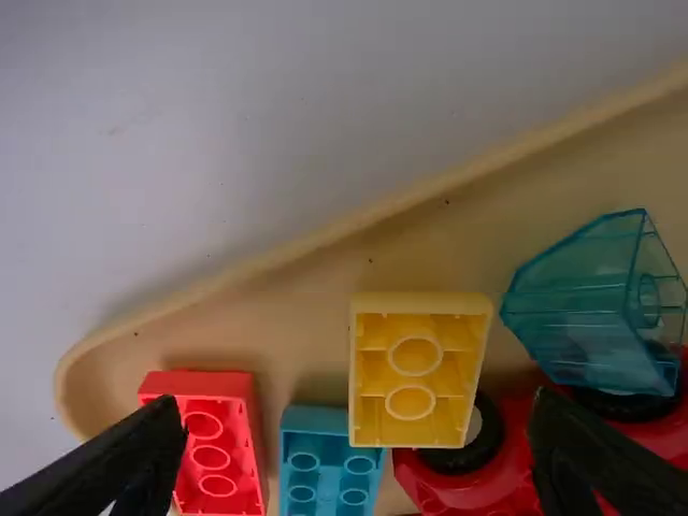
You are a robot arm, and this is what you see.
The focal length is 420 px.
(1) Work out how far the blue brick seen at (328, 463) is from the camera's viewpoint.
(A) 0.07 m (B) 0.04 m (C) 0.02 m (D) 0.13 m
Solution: (D)
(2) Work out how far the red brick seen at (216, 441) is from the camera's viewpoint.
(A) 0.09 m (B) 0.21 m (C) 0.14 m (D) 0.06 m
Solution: (C)
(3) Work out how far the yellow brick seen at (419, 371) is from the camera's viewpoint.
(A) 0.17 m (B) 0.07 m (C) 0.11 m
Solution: (C)
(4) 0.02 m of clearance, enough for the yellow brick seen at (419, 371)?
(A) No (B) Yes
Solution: (A)
